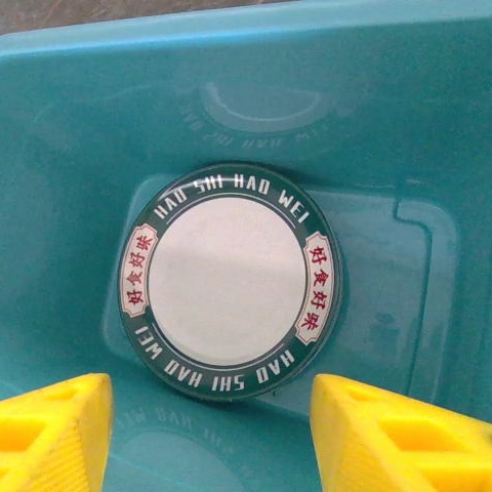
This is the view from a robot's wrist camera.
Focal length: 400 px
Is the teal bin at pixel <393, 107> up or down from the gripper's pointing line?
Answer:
up
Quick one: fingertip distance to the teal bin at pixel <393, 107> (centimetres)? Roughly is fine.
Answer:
17
